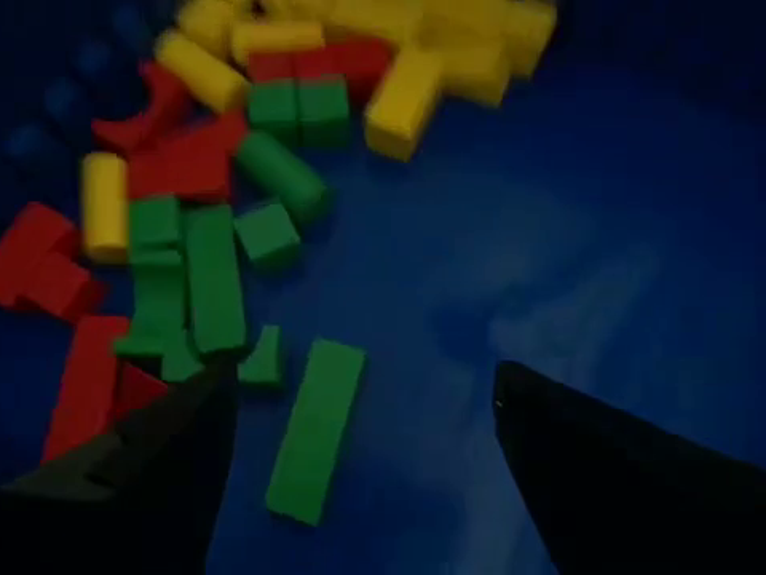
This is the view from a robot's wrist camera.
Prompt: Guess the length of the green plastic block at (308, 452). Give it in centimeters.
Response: 9.1

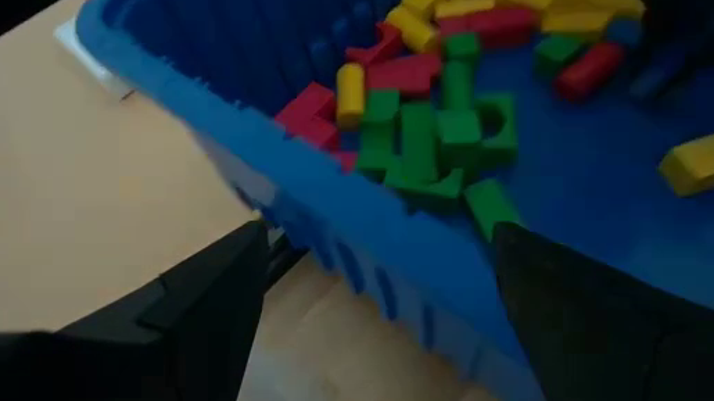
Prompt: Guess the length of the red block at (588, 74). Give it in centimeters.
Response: 6.9

